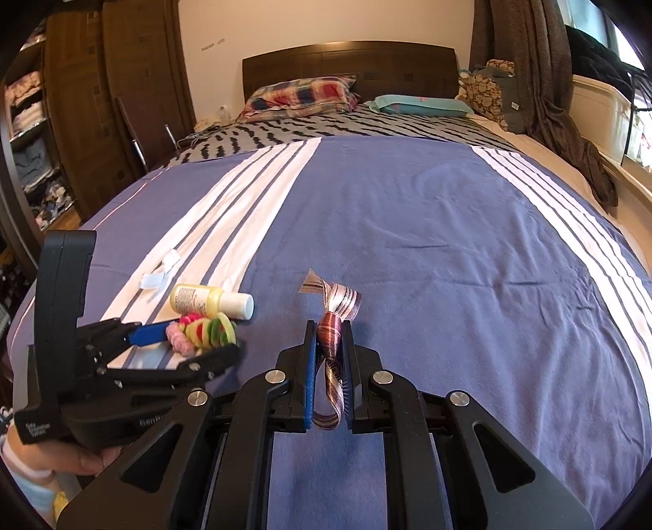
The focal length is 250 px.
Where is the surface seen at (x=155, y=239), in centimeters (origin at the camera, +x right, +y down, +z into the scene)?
(-28.5, -4.9, 34.9)

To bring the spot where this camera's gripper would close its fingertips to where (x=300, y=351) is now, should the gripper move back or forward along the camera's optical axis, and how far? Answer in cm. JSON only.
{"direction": "back", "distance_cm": 3.9}

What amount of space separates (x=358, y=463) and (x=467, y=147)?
0.77 m

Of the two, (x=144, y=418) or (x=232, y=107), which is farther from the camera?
(x=232, y=107)

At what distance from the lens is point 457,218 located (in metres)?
0.30

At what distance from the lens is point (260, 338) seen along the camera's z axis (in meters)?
0.19

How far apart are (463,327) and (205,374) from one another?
0.19 meters

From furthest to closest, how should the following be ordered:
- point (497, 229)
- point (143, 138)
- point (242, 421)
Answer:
1. point (143, 138)
2. point (497, 229)
3. point (242, 421)

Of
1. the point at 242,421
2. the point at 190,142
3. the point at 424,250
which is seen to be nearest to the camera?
the point at 242,421

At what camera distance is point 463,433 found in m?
0.04

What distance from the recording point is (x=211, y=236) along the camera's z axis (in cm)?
32.5

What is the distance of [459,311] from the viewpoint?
189mm

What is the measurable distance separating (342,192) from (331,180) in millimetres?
58

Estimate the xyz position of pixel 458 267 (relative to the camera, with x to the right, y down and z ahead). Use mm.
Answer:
(135, -2, 230)

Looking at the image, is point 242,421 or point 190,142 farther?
point 190,142

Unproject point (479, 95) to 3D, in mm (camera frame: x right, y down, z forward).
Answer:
(885, -993, 977)

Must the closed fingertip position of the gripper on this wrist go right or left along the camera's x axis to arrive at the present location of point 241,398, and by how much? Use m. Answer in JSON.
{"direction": "left", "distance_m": 0.025}

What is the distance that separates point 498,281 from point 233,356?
0.26 metres

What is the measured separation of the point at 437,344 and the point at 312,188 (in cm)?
31.5

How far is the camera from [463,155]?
20.76 inches

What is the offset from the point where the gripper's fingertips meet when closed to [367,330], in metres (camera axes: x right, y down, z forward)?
(0.031, 0.010, 0.055)

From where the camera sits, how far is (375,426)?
0.193 feet

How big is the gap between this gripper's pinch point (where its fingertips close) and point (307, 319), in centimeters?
7.3

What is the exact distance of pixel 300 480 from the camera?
0.11 m

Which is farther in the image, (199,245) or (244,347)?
(199,245)

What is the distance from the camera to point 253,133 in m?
1.02

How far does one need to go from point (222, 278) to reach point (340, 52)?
1.68m
